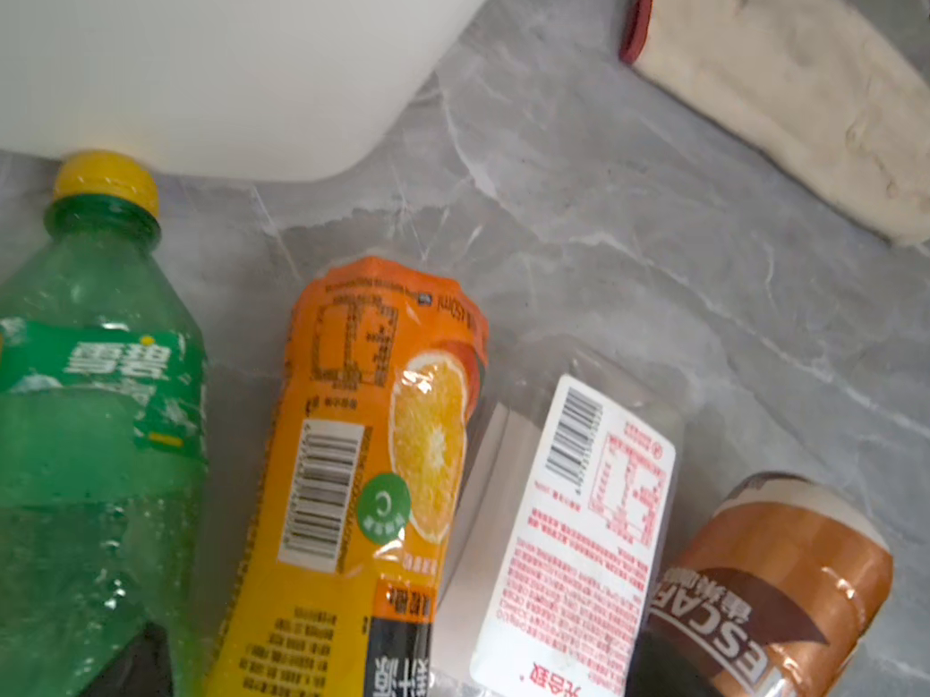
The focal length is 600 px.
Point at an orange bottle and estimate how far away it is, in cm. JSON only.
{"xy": [357, 506], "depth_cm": 15.1}
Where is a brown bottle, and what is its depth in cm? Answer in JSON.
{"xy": [776, 589], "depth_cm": 19.4}
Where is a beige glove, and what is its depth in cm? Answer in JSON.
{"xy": [787, 68], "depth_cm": 35.2}
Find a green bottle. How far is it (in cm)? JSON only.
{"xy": [60, 468], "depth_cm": 13.2}
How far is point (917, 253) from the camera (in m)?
0.383
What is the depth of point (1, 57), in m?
0.146
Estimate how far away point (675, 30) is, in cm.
32.9
